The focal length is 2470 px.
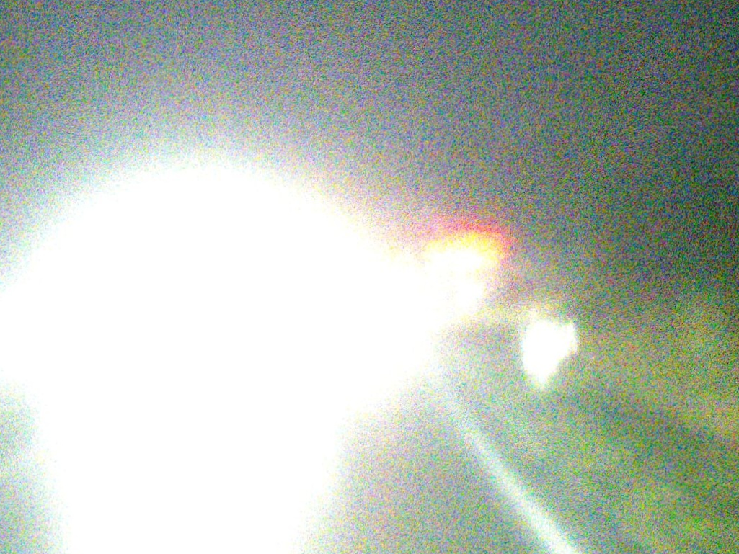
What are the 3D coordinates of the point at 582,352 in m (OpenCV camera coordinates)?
(2.47, 0.87, 28.71)

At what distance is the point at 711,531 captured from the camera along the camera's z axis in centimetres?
1412

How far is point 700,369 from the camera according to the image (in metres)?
32.1

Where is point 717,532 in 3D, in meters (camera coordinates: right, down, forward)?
(1.98, 1.44, 14.08)

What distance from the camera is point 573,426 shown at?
23179 millimetres

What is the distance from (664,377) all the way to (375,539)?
784 inches

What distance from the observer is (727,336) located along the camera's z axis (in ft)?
101

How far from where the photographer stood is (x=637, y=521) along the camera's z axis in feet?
48.3

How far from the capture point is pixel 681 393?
30454mm

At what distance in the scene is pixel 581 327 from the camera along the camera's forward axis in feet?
94.1

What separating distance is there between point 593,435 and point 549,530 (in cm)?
771

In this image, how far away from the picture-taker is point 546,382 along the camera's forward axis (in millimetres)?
28645

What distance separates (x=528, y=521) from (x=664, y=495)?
3.70 ft

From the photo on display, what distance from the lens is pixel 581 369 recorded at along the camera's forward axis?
28.7m

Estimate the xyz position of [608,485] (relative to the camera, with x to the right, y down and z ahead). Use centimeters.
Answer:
(166, 143, 1711)

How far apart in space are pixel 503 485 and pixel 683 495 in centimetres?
189
